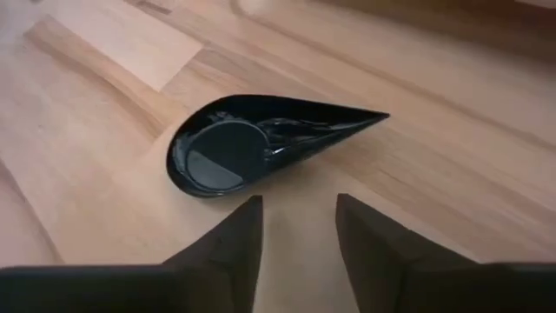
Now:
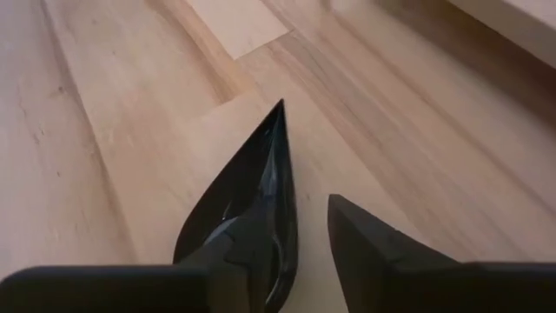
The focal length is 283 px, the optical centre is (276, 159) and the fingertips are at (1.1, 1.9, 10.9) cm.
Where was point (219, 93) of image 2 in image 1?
[151, 130]
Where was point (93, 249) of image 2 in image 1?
out of view
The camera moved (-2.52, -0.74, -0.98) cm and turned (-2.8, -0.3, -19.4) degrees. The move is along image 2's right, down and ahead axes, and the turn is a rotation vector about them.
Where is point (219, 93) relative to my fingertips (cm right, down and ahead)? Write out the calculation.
Match in image 1: (151, 130)
Lens distortion: small
Corrected for the turn = (151, 130) rotated by (2.8, 0.3, 19.4) degrees = (171, 76)
Shift in x = 171 - 219 = -48 px
Pixels from centre = 171 - 276 = -105 px
Depth = (focal length * move right - pixels from centre * move ahead) / shift = (283 * (-2.52) - (-105) * (-0.98)) / (-48) = (-713.16 - 102.9) / (-48) = -816.06 / (-48) = 17.0 cm
Right of the camera = (x - centre x) * depth / focal length = (219 - 276) * 17.0 / 283 = -3.4 cm
Down from the camera = (y - centre y) * depth / focal length = (93 - 159) * 17.0 / 283 = -4.0 cm
From the fingertips = (right, down, depth) - fingertips = (-3.4, -4.0, 17.0) - (1.1, 1.9, 10.9) = (-4.5, -5.9, 6.1) cm
Would the fingertips close on that exact spot? no
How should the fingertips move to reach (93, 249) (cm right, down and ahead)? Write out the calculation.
Match in image 1: out of view, so can't triangulate
Depth: about 13.2 cm
Right of the camera = (x - centre x) * depth / focal length = (93 - 276) * 13.2 / 283 = -8.5 cm
Down from the camera = (y - centre y) * depth / focal length = (249 - 159) * 13.2 / 283 = 4.2 cm
From the fingertips = (right, down, depth) - fingertips = (-8.5, 4.2, 13.2) - (1.1, 1.9, 10.9) = (-9.6, 2.3, 2.3) cm
Would the fingertips close on that exact spot? no
